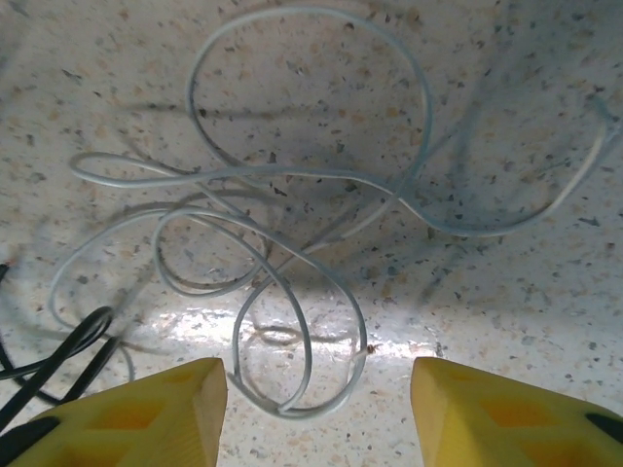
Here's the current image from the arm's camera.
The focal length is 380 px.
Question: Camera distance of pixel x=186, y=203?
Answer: 11.8 cm

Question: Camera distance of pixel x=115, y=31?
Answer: 10.8 cm

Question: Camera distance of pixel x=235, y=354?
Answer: 12.9 cm

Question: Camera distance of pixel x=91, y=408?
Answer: 6.8 cm

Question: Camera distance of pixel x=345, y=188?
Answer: 10.9 cm

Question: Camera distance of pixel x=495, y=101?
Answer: 9.8 cm

